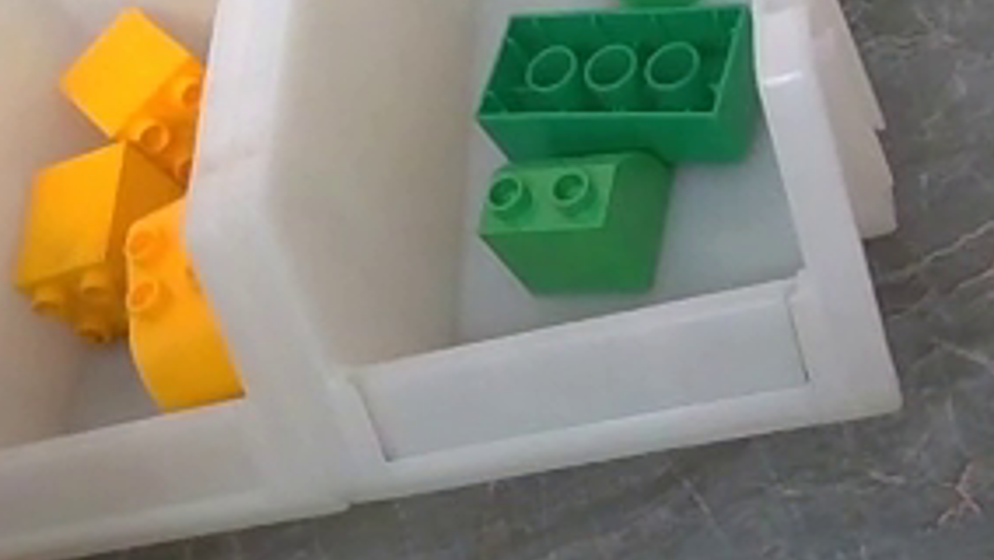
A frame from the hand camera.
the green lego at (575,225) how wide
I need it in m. 0.041 meters
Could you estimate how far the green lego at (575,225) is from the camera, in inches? 11.7 inches
